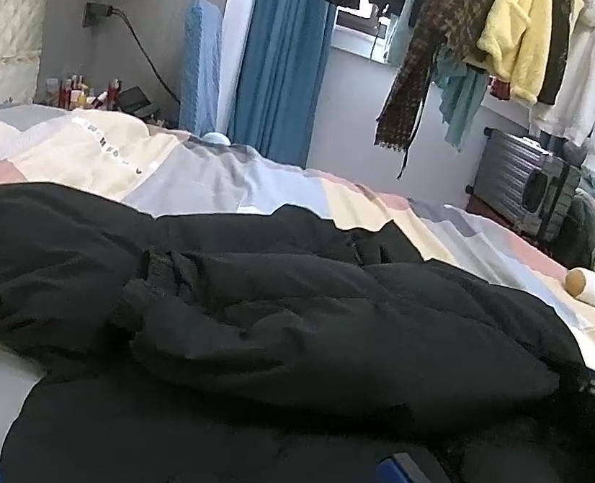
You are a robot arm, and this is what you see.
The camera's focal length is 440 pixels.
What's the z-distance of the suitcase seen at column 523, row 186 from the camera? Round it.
around 187 centimeters
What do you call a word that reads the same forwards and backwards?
A palindrome
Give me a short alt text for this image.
A black puffer jacket lies on a colourful bed in a room with clothes hanging up.
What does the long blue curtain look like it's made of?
Woven fabric
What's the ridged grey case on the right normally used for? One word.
Travel
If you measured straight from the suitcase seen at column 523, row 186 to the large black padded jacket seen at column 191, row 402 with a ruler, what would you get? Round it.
around 201 centimeters
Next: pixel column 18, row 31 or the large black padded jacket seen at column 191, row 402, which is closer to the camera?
the large black padded jacket seen at column 191, row 402
